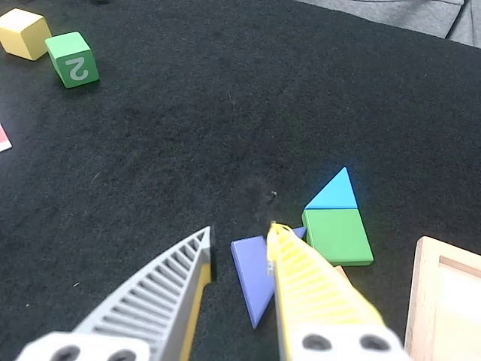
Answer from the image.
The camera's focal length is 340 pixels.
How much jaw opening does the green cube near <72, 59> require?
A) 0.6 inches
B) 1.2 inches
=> B)
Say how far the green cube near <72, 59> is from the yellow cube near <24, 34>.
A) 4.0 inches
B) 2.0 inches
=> B)
